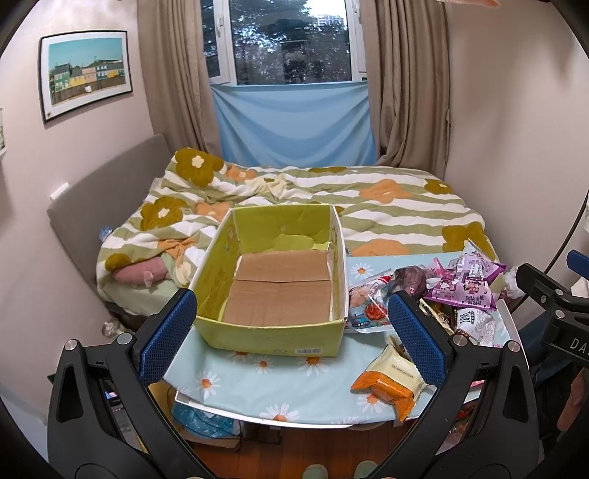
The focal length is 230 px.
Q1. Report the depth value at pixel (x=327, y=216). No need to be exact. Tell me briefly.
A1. I'd say 53 centimeters.

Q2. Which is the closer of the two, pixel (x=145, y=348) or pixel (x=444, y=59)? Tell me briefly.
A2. Pixel (x=145, y=348), I think.

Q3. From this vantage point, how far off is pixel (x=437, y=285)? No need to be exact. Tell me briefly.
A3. The camera is 34 centimeters from pixel (x=437, y=285).

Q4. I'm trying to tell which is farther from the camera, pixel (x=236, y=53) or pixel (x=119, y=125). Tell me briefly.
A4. Pixel (x=236, y=53).

